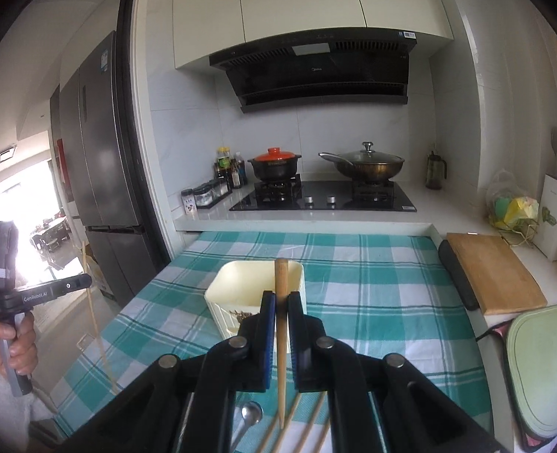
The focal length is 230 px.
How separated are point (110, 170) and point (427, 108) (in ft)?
5.558

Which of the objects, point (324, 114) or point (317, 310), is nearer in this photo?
point (317, 310)

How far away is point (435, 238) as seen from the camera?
59.3 centimetres

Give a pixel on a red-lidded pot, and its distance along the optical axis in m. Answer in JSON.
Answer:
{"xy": [274, 164], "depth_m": 0.975}

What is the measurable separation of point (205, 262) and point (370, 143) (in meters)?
0.817

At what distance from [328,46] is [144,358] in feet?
4.029

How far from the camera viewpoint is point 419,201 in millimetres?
831

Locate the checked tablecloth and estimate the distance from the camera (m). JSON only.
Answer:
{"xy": [376, 299], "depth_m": 0.466}

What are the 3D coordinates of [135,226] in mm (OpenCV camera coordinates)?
(-722, -7, 991)

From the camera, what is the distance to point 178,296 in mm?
561

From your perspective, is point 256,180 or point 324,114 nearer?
point 324,114

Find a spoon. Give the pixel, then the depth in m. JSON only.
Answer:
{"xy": [249, 416], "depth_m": 0.253}

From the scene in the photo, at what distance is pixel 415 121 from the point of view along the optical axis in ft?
3.219

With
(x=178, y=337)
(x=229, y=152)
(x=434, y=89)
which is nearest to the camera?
(x=178, y=337)

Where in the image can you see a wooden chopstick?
(281, 336)

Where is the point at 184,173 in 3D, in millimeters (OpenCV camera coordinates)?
(-457, -261, 1021)

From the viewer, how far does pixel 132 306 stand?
0.523 meters

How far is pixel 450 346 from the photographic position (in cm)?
29.7

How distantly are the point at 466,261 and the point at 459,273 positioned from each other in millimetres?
37

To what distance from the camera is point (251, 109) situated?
44.69 inches

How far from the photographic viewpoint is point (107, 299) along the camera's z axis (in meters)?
1.696
